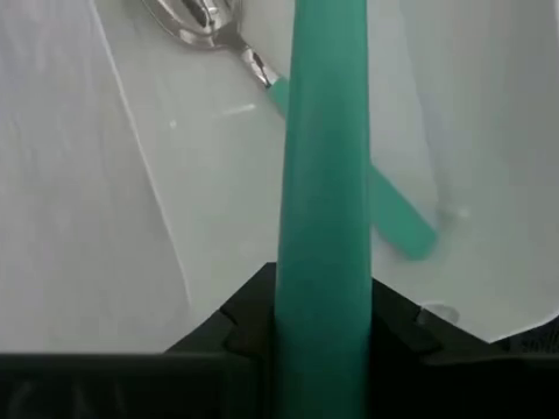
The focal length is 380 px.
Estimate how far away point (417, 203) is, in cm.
19.1
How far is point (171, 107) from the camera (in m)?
0.184
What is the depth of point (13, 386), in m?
0.036
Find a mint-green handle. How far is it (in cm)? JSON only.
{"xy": [322, 292], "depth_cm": 6.8}
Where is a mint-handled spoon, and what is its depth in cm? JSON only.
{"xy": [200, 21], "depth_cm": 17.7}
